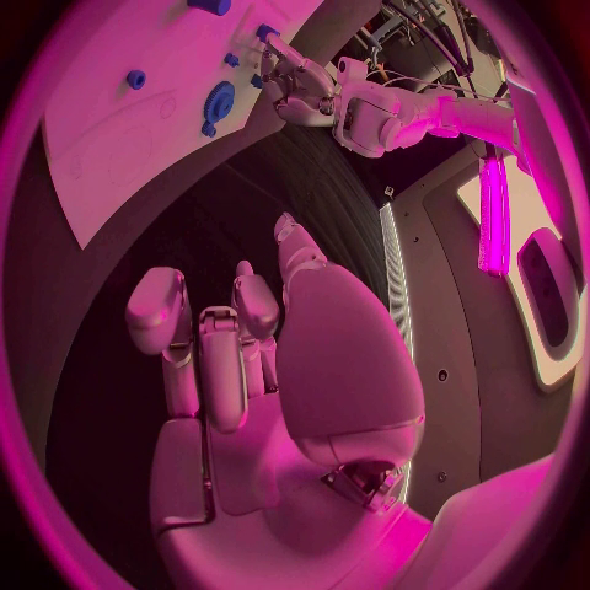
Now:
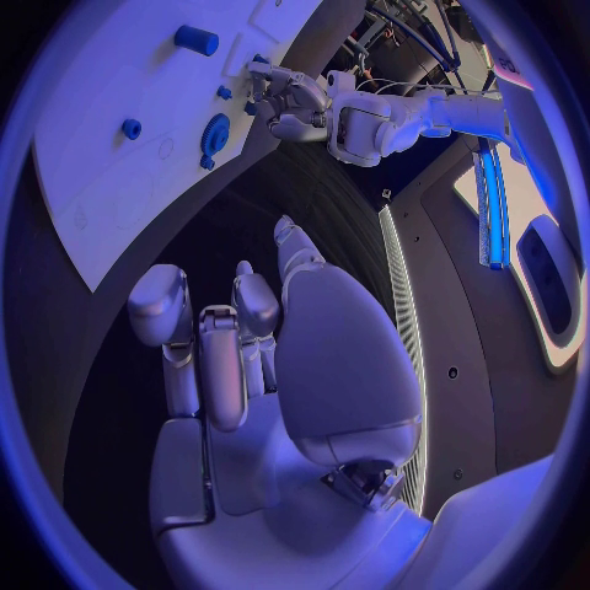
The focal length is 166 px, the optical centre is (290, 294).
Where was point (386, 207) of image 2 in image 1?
[388, 204]
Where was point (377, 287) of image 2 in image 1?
[374, 282]
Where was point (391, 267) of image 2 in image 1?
[388, 263]
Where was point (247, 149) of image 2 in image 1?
[251, 124]
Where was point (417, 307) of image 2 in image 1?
[411, 308]
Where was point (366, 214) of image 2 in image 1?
[367, 208]
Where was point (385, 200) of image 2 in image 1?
[387, 198]
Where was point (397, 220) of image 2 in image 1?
[398, 219]
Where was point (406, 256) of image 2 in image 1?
[404, 255]
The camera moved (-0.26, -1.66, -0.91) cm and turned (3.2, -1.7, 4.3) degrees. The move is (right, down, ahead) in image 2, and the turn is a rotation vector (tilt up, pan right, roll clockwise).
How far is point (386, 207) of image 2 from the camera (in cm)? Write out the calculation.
In image 1: (388, 204)
Lens distortion: too large to triangulate
Depth ≈ 272.1 cm
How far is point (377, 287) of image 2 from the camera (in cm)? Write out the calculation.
In image 1: (374, 282)
Lens distortion: too large to triangulate
Depth ≈ 145.3 cm
